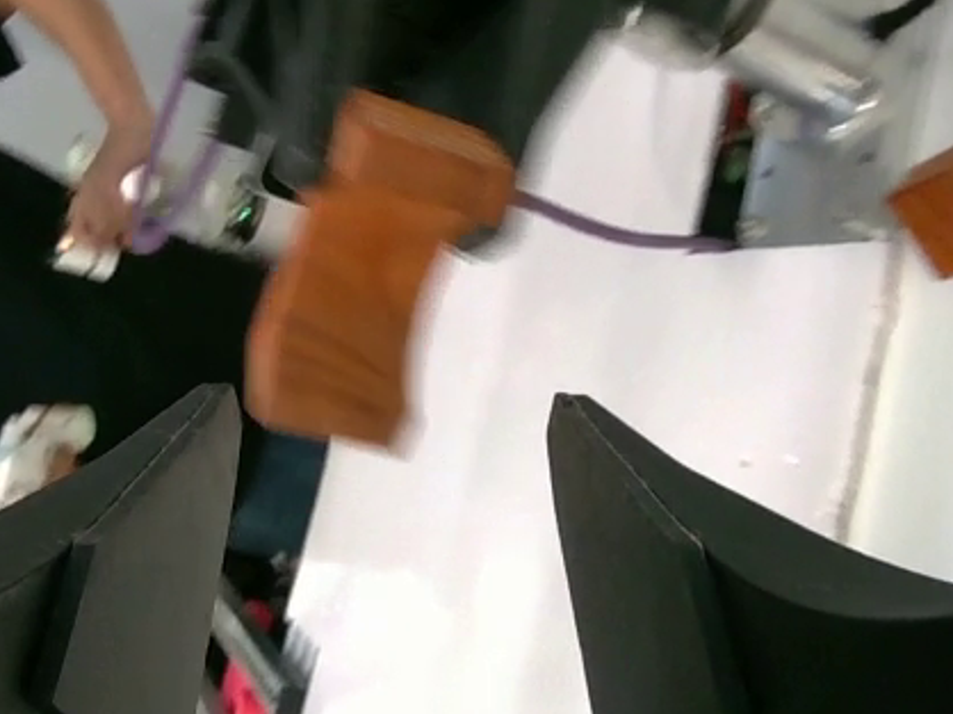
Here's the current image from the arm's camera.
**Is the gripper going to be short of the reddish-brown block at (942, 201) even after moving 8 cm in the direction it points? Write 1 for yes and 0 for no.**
1

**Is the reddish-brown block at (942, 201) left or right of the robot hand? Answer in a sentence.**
With the gripper as reference, the reddish-brown block at (942, 201) sits to the right.

